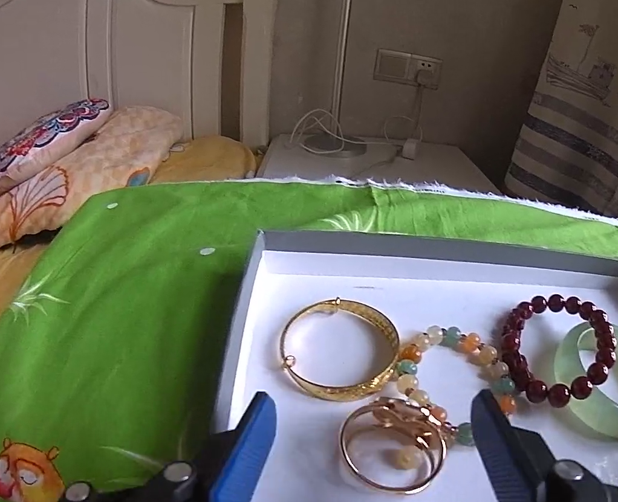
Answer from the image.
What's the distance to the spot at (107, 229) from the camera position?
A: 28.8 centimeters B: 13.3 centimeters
A
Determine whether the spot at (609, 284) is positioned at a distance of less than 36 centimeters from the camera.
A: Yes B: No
A
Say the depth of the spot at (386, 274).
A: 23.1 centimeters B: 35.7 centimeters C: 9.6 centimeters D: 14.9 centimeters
A
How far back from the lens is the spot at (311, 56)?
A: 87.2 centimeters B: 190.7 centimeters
A
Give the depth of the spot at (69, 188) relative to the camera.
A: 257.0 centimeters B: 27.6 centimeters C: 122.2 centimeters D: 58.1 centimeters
D
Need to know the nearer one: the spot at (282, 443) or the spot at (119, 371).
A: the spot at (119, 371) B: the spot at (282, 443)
B
